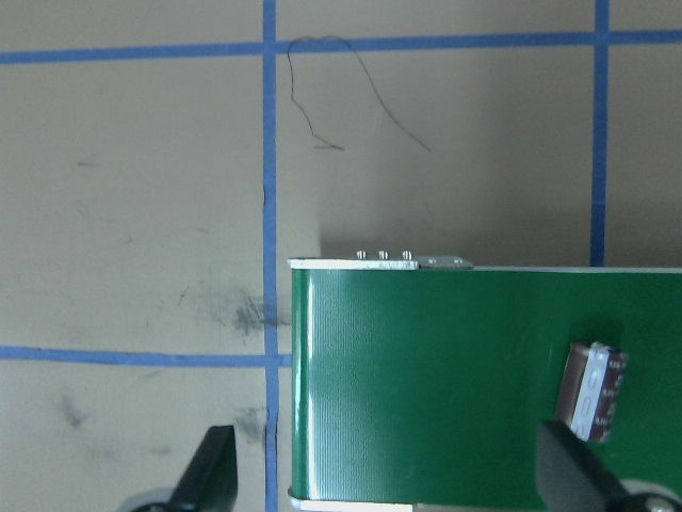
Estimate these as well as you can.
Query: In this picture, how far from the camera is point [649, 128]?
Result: 35.3cm
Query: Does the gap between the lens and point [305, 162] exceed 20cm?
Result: yes
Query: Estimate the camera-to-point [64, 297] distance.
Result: 39.9cm
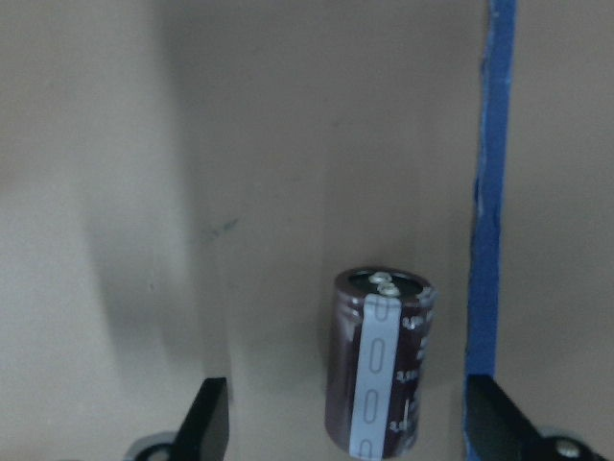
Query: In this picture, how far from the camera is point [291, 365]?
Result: 15.3cm
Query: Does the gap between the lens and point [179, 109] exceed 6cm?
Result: yes
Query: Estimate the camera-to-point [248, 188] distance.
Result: 13.8cm
